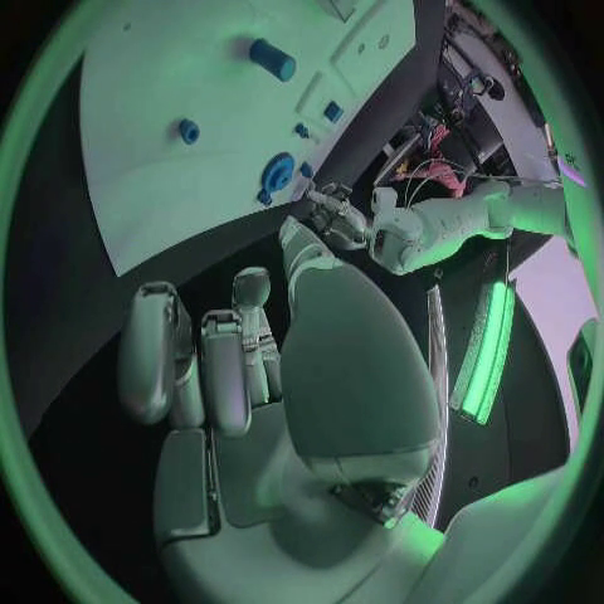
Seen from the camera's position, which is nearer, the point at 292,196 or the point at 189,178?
the point at 189,178

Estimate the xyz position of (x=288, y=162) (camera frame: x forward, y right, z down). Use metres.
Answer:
(0.226, -0.013, -0.172)

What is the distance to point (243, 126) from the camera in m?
0.13

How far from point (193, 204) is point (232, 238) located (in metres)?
0.15

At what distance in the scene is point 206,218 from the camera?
0.671 feet

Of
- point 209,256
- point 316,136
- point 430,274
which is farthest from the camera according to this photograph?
point 430,274

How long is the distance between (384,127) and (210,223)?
0.52 m

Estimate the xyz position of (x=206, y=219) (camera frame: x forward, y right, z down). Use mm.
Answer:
(207, -126, -93)

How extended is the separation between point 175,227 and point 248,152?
114mm

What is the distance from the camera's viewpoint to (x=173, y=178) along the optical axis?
4.57 inches

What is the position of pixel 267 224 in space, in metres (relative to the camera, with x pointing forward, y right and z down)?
(0.389, -0.072, -0.151)

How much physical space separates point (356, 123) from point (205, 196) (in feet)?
1.06

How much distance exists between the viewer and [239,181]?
0.655ft

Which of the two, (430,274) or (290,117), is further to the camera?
(430,274)

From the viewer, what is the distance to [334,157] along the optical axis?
0.34 m

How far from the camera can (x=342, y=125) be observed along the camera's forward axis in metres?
0.24

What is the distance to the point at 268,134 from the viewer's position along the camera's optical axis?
0.17m

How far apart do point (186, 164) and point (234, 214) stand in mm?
136

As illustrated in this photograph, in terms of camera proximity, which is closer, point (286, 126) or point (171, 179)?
point (171, 179)

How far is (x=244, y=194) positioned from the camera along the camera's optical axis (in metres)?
0.23

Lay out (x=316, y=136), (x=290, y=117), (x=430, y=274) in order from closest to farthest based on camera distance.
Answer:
(x=290, y=117) → (x=316, y=136) → (x=430, y=274)

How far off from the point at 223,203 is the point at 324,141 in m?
0.21

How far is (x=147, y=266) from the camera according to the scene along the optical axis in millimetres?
168
